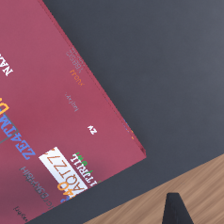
direct distance the spot at pixel [149, 128]–the spot at pixel [79, 123] (inches): 1.4
depth of the spot at pixel [149, 128] (inches): 6.7
depth reading for the spot at pixel [138, 99] (inches): 6.5
the spot at pixel [27, 41] z distance from camera (inches): 5.8
the spot at pixel [194, 112] depth (from camera) (inches): 6.5
the spot at pixel [131, 150] distance from viewpoint (inches): 6.4
d(the spot at pixel [27, 41], the spot at pixel [131, 150]) (inches): 2.8
